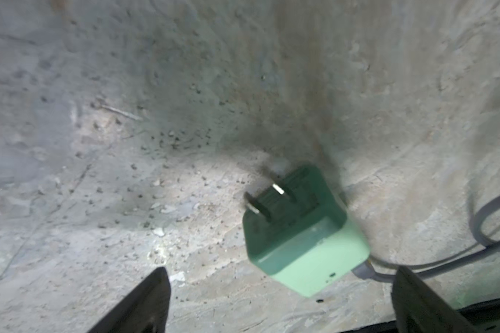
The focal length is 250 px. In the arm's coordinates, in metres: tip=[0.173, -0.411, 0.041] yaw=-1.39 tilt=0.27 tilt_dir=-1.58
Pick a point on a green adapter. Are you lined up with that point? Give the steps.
Green adapter: at (305, 231)
Spot straight below the gripper: (278, 268)
Offset right in the image ≈ 0.010 m
Offset up in the image ≈ 0.015 m
Image right, in the arm's axes = (cos(yaw), sin(yaw)) = (cos(-1.39), sin(-1.39)) = (0.180, -0.984)
Image up, in the arm's axes = (-sin(yaw), cos(yaw)) = (0.984, 0.180)
Move = offset right · image right + offset up · image up = 0.010 · (0.180, -0.984) + 0.015 · (0.984, 0.180) = (0.017, -0.007) m
New position = tip + move = (0.173, -0.411) + (0.017, -0.007) = (0.190, -0.418) m
Distance to move = √(0.017² + (-0.007)²) = 0.018 m
Lined up (within 0.02 m)? 0.018 < 0.02, so yes
